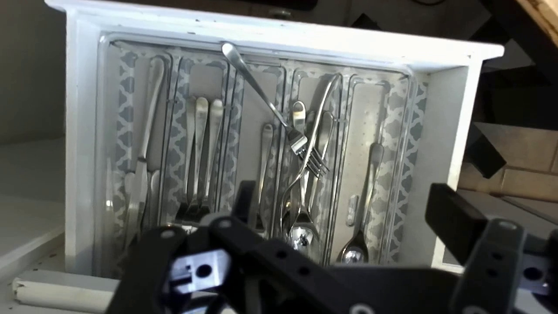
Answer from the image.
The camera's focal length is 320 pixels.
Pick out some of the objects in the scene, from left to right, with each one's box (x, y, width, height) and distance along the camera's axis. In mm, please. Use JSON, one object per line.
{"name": "white drawer", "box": [45, 0, 459, 274], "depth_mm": 325}
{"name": "clear plastic cutlery tray", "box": [95, 39, 332, 237], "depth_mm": 373}
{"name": "silver butter knife", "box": [143, 170, 17, 58], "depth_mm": 392}
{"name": "silver fork", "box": [221, 42, 107, 135], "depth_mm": 363}
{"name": "silver spoon", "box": [282, 101, 24, 124], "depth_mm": 370}
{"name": "silver spoon", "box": [288, 102, 32, 157], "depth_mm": 368}
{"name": "silver spoon", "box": [339, 143, 45, 120], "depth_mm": 382}

